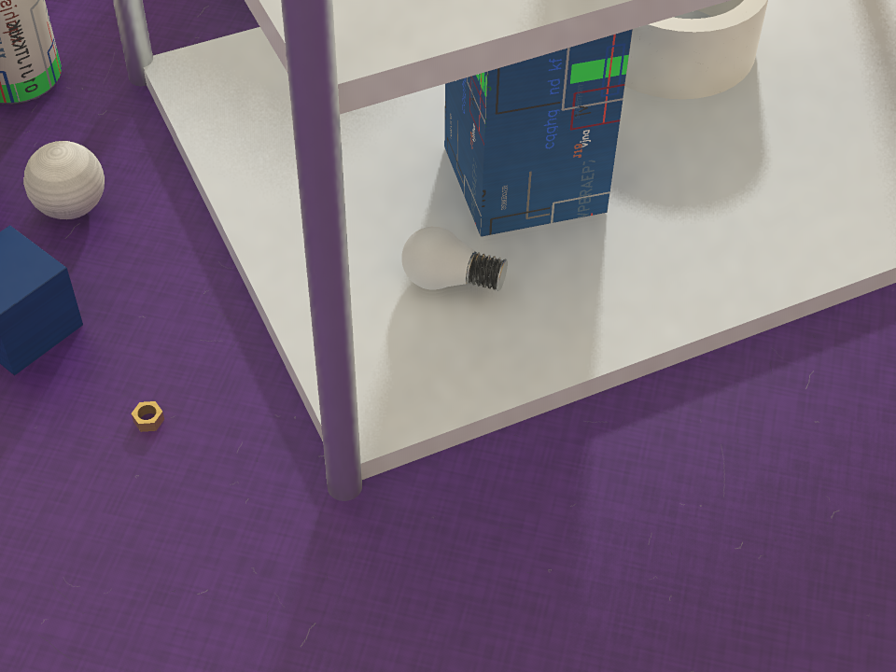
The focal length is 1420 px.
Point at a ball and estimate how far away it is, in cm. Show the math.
Pixel: (63, 180)
Opposite edges: (24, 180), (104, 180)
Size in pixels = 104 - 24 = 80 px
Physical size ≈ 4.0 cm
Distance from the camera = focal length × physical size / size in pixels = 1420 × 4.0 / 80 = 71.0 cm
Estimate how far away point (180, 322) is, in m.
0.722
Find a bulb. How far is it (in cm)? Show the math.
Pixel: (449, 261)
Opposite edges: (401, 257), (506, 259)
Size in pixels = √((506 - 401)² + (259 - 257)²) = 105 px
Physical size ≈ 5.2 cm
Distance from the camera = focal length × physical size / size in pixels = 1420 × 5.2 / 105 = 70.3 cm
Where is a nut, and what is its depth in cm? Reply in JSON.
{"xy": [147, 410], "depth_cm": 68.2}
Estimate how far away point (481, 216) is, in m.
0.732
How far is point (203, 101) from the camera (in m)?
0.810
